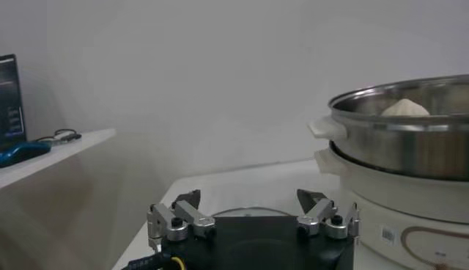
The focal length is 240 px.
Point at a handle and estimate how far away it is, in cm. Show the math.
Pixel: (327, 129)
Endpoints: (311, 131), (345, 126)
Apparent size = √((345 - 311)² + (131 - 126)²) = 34 px
True size ≈ 4.7 cm
Depth = focal length · true size / apparent size = 240 · 4.7 / 34 = 33.2 cm
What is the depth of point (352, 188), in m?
0.349
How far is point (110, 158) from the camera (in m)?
0.804
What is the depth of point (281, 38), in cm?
66.0
